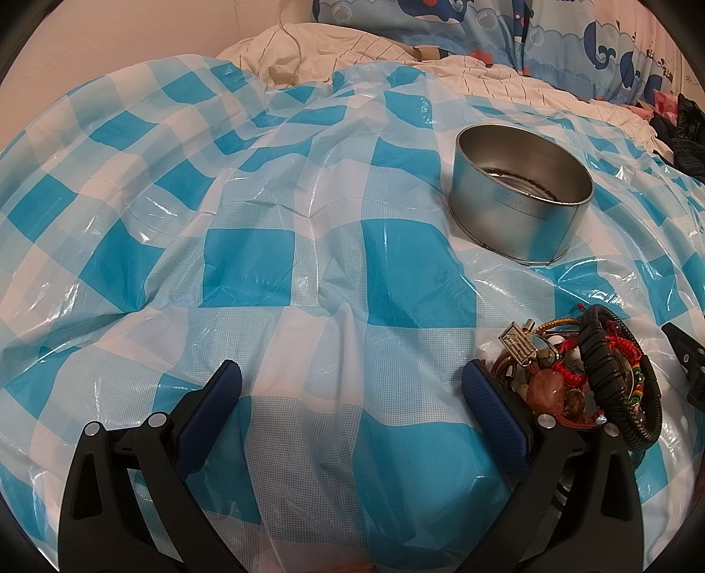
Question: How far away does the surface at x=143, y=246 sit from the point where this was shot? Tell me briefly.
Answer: About 15.2 cm.

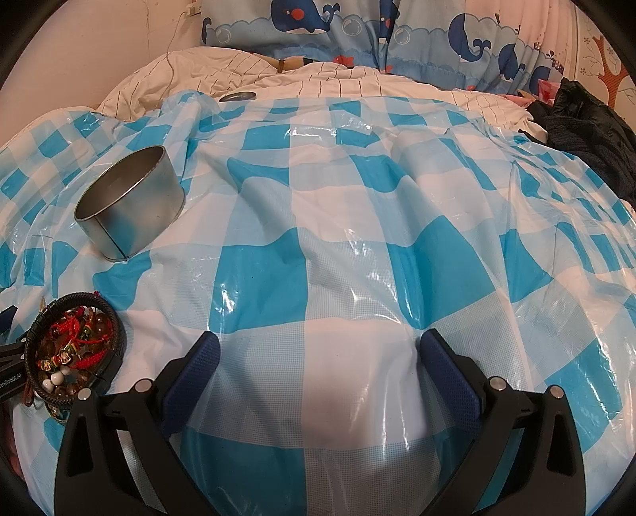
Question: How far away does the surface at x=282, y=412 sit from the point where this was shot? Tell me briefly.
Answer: About 8.7 cm.

